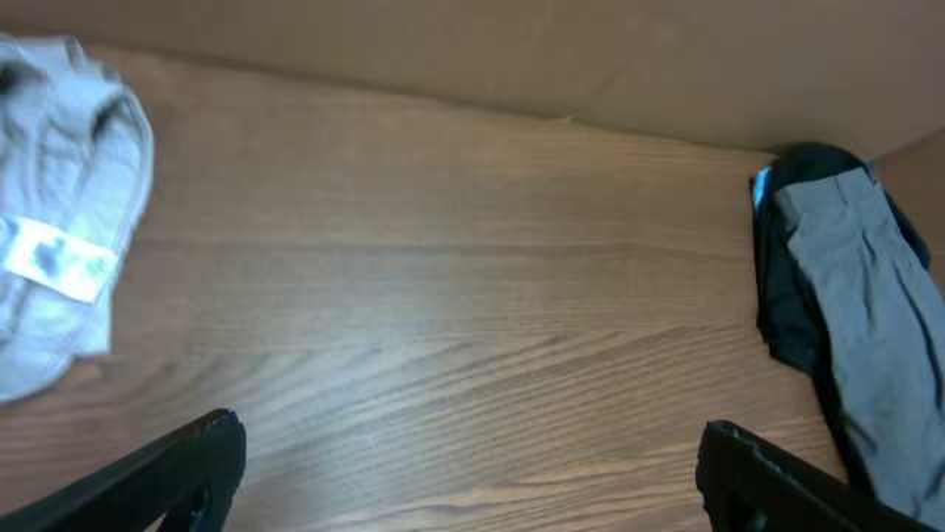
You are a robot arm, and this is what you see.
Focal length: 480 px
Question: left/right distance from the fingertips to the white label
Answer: 26.3 centimeters to the left.

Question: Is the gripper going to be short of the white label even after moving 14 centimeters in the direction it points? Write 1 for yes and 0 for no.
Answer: 1

